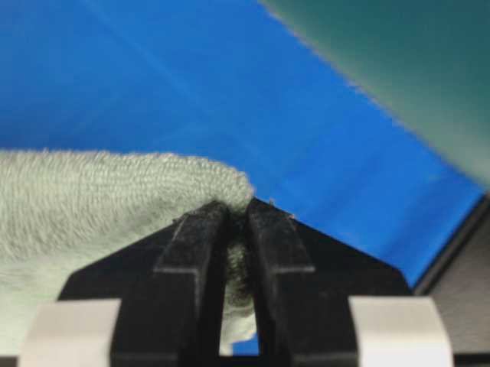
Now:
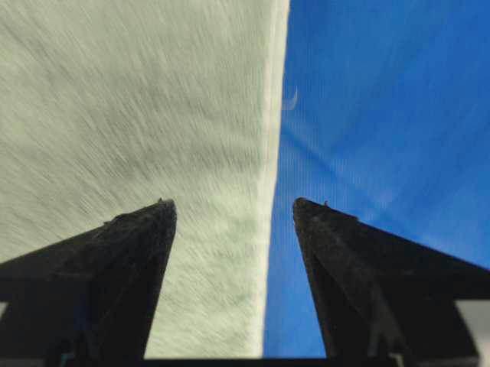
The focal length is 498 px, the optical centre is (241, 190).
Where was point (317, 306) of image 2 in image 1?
on the gripper
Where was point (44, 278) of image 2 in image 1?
on the gripper
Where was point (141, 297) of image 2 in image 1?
on the gripper
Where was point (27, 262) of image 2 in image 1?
on the gripper
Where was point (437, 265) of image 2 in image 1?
on the gripper
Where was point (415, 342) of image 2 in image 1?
on the gripper
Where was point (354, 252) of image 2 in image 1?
on the gripper
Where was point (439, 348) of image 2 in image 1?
on the gripper
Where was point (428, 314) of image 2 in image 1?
on the gripper
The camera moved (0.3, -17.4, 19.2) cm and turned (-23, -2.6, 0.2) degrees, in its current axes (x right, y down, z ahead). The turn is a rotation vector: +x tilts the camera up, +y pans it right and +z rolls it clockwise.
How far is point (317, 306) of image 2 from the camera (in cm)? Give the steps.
Match in image 1: it moves with the camera, so can't triangulate
Estimated depth ≈ 13.1 cm
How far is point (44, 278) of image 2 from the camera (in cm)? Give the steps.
Match in image 1: it moves with the camera, so can't triangulate
Estimated depth ≈ 8.6 cm
